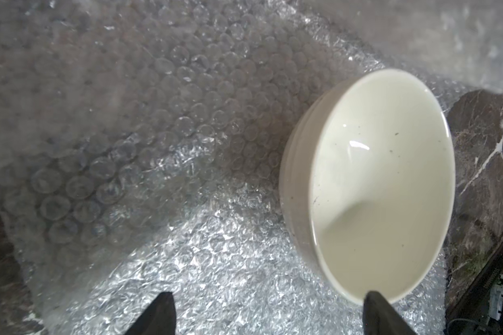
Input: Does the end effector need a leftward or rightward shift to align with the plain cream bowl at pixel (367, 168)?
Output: That's right.
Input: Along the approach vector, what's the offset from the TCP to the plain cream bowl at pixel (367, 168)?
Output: 10.3 cm in the pointing direction.
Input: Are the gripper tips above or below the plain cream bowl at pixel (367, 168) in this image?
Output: In the image, the gripper tips are below the plain cream bowl at pixel (367, 168).
